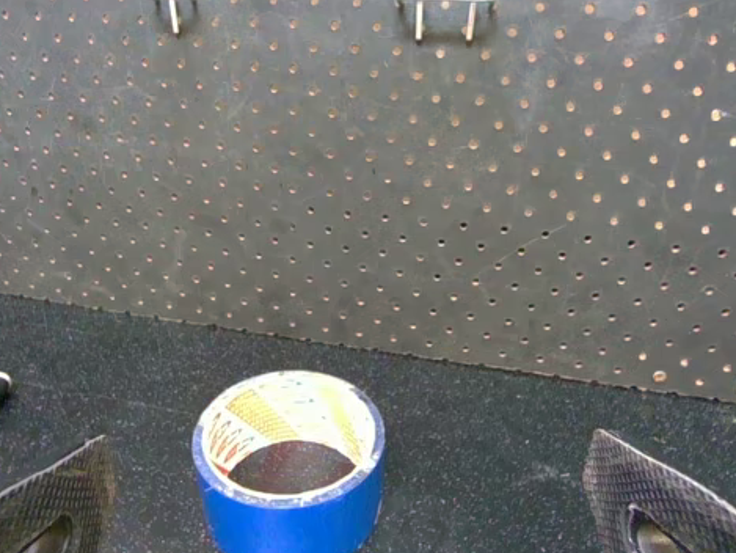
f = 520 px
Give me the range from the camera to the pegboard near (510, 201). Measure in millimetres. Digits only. 324
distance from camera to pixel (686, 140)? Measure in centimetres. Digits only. 29
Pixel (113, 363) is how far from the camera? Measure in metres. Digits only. 0.36
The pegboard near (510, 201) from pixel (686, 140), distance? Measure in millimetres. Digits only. 99
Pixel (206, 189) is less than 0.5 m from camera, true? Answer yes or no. Yes
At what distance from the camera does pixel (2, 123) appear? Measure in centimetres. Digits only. 37
